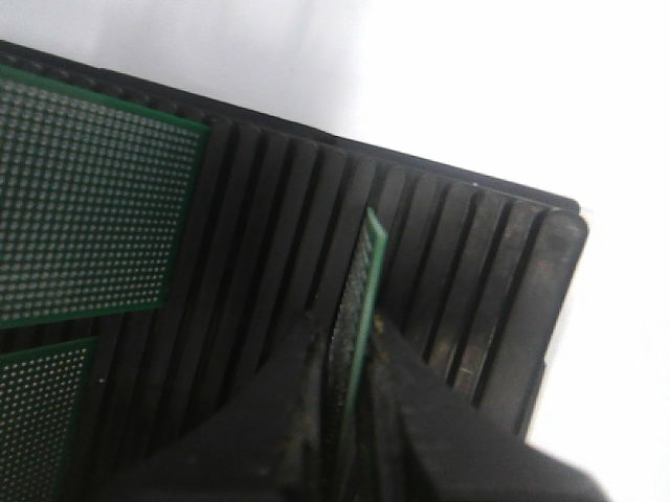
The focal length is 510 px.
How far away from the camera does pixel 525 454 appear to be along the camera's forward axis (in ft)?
0.214

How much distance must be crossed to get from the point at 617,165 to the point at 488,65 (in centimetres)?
5.9

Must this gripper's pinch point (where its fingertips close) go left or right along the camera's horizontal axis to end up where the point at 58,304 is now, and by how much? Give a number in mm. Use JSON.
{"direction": "left", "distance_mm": 68}

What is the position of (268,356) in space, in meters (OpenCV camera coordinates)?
(-0.021, 0.039, 0.161)

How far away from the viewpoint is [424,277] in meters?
0.158

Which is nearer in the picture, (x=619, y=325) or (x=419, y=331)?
(x=419, y=331)

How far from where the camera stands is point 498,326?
158 mm

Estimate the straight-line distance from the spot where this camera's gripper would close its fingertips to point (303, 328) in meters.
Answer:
0.014

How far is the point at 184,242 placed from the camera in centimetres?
16.3

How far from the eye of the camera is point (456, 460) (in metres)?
0.073

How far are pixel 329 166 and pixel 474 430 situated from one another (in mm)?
101

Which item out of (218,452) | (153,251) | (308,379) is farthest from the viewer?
(153,251)

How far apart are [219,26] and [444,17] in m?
0.085

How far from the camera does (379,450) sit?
0.277 feet

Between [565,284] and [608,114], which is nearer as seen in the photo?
[565,284]

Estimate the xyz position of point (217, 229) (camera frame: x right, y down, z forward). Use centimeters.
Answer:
(-3.7, 0.0, 16.3)

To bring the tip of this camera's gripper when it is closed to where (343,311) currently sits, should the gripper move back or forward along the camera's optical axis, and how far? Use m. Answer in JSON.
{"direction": "forward", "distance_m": 0.035}

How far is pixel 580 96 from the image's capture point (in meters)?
0.188

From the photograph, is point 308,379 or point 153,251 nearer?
point 308,379

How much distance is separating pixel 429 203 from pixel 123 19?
0.140 meters

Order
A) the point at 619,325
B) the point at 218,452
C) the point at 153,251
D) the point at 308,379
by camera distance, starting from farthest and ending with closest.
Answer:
the point at 619,325, the point at 153,251, the point at 308,379, the point at 218,452

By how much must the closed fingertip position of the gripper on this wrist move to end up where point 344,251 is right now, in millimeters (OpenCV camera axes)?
(3, -26, 43)

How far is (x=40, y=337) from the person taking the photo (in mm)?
163

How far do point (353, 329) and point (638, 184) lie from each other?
13.1 cm

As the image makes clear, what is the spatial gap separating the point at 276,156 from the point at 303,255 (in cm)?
3.2

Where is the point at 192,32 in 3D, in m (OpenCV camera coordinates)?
(-0.055, -0.075, 0.199)

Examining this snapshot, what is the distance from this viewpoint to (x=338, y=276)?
0.160 m
